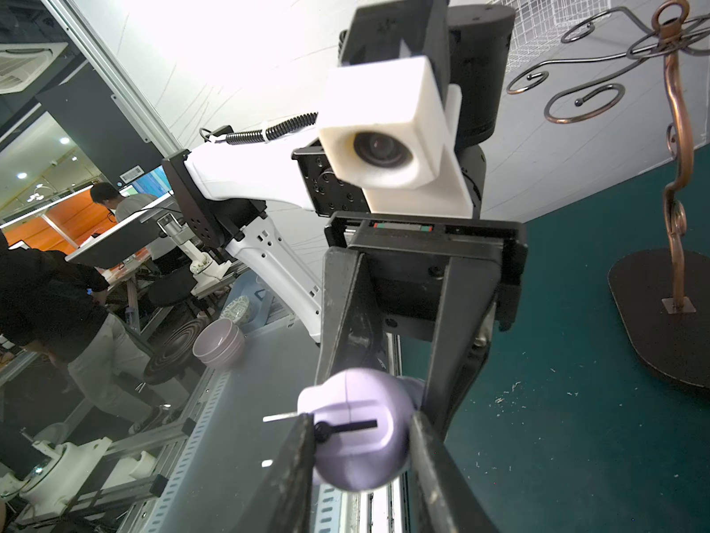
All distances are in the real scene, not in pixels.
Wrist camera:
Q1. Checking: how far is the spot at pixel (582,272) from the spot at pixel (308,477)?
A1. 0.586 m

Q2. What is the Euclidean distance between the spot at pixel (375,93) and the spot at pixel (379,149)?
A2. 0.014 m

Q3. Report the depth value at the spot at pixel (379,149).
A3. 0.088 m

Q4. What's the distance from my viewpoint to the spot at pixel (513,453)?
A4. 0.369 m

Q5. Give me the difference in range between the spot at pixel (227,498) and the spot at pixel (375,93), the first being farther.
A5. 0.432 m

